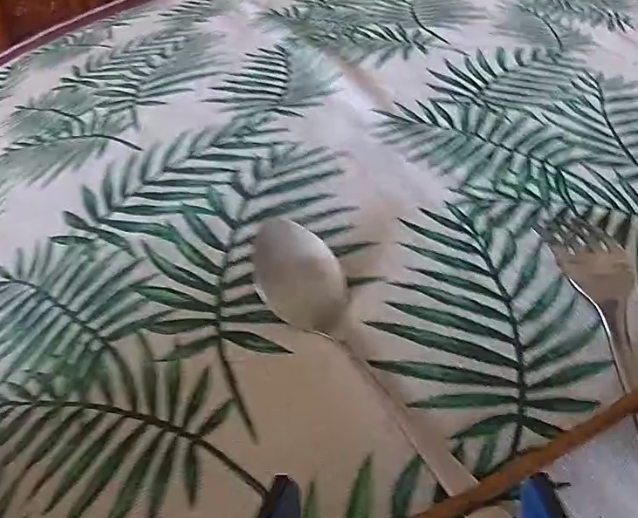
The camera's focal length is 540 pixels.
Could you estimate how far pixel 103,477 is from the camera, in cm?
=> 14.9 cm
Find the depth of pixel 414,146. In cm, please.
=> 24.9 cm
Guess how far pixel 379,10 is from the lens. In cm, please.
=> 39.9 cm
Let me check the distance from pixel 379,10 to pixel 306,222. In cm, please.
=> 26.5 cm
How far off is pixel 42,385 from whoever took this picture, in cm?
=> 17.8 cm
